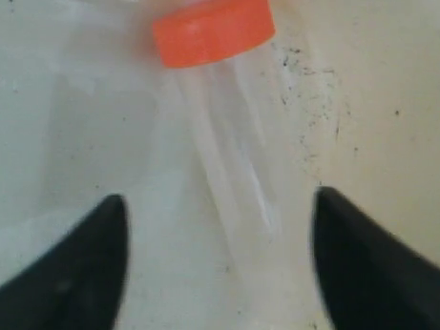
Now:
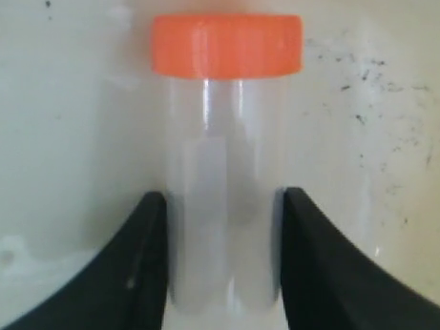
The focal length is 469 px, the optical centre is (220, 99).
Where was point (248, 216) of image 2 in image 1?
moved
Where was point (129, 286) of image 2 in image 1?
on the gripper
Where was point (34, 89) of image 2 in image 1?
out of view
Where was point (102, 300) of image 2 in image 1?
on the gripper
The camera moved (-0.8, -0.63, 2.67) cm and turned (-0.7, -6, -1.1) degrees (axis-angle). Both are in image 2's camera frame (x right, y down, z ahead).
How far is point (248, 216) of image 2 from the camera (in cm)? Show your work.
Same point in image 1: it moved, so can't triangulate
Estimated depth ≈ 10.4 cm
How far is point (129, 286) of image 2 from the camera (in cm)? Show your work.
Same point in image 1: it moves with the camera, so can't triangulate
Estimated depth ≈ 7.6 cm
